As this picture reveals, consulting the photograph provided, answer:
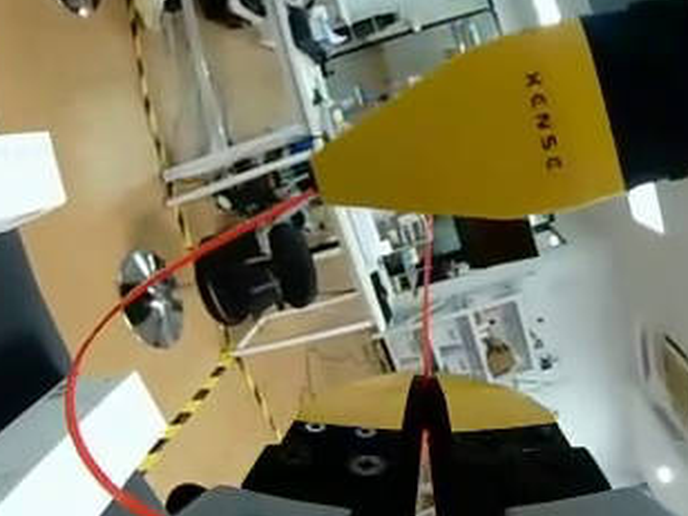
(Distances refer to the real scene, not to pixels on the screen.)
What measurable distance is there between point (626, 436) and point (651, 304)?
7.274ft

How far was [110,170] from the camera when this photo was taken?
5.307 feet

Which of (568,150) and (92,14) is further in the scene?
(92,14)

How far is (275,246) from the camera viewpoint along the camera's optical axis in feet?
5.564

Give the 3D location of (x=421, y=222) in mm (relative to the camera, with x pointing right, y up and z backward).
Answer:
(345, 159, -2092)

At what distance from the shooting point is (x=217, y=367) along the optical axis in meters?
2.006

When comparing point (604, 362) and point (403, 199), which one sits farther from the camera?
point (604, 362)

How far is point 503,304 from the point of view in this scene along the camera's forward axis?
441.1cm

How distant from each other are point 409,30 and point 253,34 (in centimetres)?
218.5

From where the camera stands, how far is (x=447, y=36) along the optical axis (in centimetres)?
488.2

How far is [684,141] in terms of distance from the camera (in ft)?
0.179

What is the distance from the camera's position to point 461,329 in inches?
177.08

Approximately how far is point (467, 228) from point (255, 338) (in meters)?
1.211

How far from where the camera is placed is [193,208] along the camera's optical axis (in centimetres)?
215.9

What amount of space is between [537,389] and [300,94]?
4.263 m

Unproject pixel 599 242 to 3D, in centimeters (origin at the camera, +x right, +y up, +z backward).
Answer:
(264.7, 8.9, -441.1)

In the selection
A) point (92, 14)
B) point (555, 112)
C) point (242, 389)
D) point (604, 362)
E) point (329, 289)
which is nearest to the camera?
point (555, 112)

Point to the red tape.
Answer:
(103, 325)
